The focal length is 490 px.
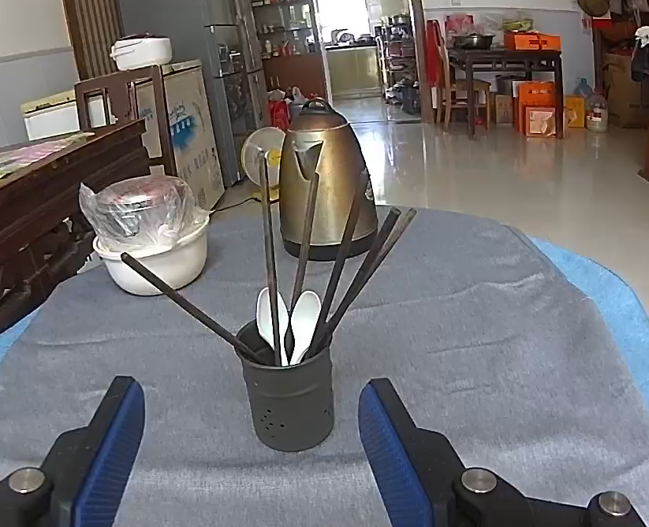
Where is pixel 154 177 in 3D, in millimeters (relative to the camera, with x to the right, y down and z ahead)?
(-253, -130, 689)

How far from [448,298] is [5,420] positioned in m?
0.553

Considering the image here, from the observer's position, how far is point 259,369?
0.364 m

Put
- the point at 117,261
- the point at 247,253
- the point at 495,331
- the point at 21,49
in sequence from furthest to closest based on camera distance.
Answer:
the point at 21,49, the point at 247,253, the point at 117,261, the point at 495,331

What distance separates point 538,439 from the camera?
0.380m

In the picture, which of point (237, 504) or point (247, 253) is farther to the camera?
point (247, 253)

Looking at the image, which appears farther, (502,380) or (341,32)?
(341,32)

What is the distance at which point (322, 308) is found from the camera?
0.365 metres

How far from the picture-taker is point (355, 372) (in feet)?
1.628

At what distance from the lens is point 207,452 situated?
1.328 feet

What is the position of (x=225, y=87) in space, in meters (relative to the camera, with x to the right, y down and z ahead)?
(-0.610, -1.126, 2.911)

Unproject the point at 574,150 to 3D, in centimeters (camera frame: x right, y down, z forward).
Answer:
(200.6, -86.9, 340.6)

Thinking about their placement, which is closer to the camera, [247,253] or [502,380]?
[502,380]

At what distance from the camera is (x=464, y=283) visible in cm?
63.8

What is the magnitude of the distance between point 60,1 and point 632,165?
12.634 feet

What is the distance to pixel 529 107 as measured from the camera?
12.460 feet

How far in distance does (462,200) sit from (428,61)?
2255 mm

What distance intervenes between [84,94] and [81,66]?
3.116 feet

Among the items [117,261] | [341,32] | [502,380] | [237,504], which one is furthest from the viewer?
[341,32]

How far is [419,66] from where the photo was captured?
171.24 inches

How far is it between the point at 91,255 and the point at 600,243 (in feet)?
6.819

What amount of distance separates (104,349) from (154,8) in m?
2.832

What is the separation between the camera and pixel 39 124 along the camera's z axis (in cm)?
171.1
